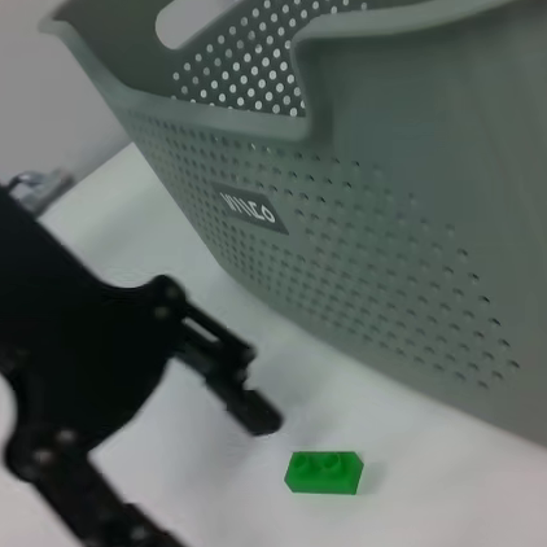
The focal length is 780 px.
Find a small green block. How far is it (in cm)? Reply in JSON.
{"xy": [324, 471], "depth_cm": 33.8}
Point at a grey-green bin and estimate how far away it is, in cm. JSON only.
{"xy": [421, 193], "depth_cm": 23.2}
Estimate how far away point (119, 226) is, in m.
0.659
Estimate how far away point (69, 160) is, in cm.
80.3
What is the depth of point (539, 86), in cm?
18.0
